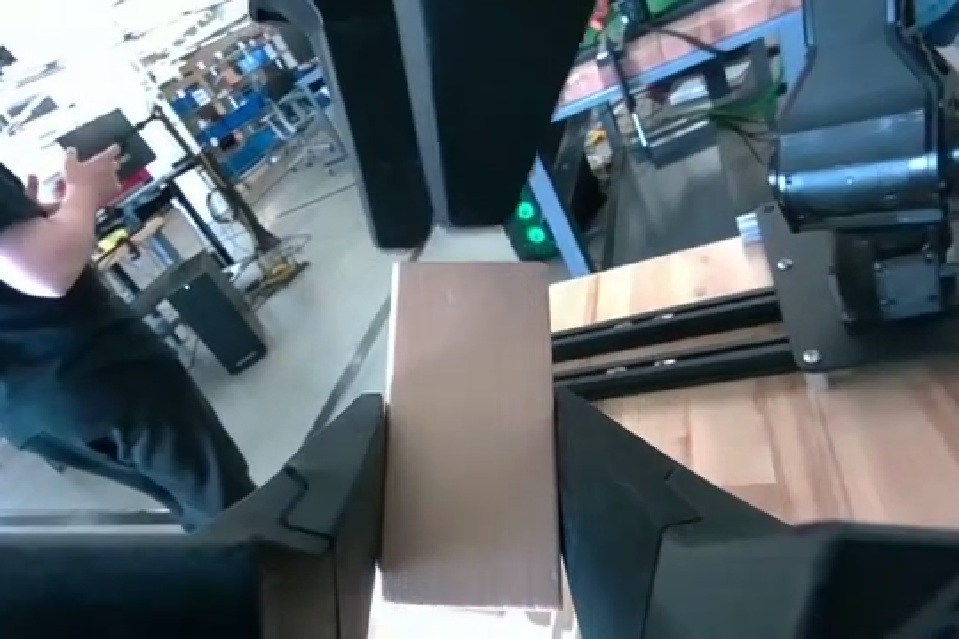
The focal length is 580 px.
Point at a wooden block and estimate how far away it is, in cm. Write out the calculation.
Pixel: (469, 552)
Opposite edges: (471, 263), (471, 606)
Span in the image = 606 - 263 = 343 px
Physical span ≈ 5.8 cm
Depth = focal length × physical span / span in the image = 580 × 5.8 / 343 = 9.8 cm
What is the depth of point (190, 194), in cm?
422.5
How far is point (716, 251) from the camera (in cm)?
50.4
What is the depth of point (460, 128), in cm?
8.5
